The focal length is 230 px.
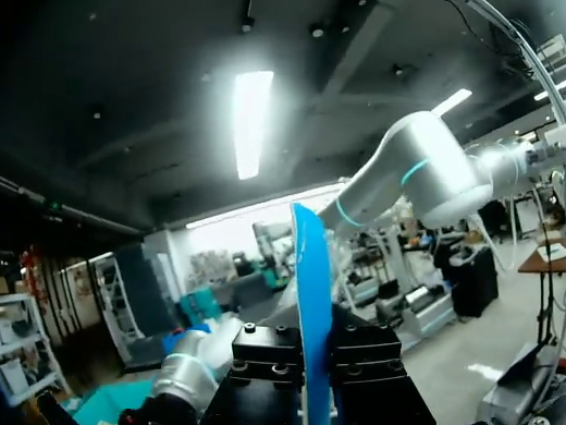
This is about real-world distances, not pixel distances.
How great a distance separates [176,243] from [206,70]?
381.3cm

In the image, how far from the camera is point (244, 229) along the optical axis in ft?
16.06

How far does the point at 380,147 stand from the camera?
1.139 ft

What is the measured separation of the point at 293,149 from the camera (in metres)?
3.92

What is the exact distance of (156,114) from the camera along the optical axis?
2403mm

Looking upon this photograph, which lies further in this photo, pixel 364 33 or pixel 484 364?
pixel 364 33

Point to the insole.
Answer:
(311, 316)

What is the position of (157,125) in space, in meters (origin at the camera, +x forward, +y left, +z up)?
(2.593, 1.711, 1.149)

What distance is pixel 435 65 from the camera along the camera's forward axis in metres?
2.28

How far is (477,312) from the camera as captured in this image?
1.31 meters

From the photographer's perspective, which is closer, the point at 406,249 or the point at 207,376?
the point at 207,376

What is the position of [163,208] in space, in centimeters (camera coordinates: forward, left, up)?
(470.6, 270.3, 11.0)

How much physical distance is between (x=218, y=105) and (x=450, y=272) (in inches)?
124.59

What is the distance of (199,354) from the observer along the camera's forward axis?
0.31 meters

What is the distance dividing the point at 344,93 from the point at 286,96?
75.4cm

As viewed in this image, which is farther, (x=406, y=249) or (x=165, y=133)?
(x=165, y=133)

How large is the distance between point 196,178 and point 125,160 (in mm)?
1567

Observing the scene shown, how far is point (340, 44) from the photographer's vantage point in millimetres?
1807
